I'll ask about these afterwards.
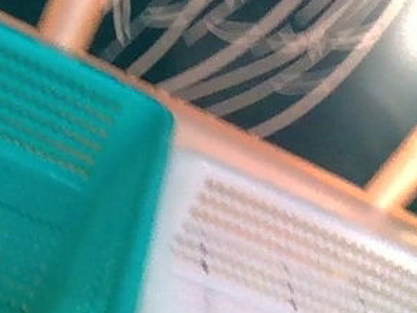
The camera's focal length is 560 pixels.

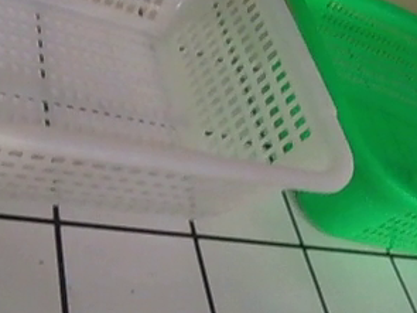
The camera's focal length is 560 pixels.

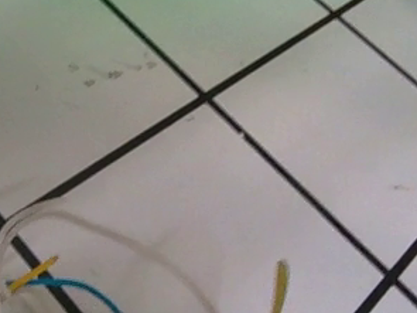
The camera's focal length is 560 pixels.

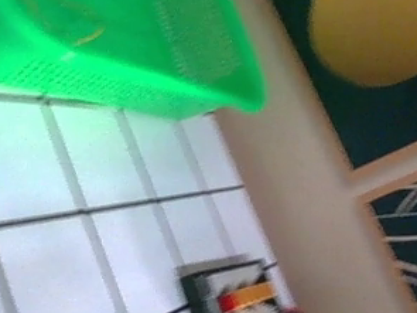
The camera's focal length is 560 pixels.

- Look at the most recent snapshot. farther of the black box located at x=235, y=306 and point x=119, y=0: point x=119, y=0
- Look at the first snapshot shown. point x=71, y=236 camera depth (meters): 0.449
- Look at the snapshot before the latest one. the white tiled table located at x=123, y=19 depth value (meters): 0.245
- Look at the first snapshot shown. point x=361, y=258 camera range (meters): 0.516
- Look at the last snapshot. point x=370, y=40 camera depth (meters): 0.694
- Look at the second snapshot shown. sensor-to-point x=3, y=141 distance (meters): 0.219
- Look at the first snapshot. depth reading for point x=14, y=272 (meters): 0.392
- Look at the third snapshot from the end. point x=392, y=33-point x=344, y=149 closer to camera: point x=344, y=149
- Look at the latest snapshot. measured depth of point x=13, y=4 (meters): 0.316
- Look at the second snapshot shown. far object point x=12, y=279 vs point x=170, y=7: point x=170, y=7
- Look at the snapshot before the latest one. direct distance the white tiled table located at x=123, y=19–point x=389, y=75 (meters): 0.130
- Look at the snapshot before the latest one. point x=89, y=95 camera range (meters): 0.216
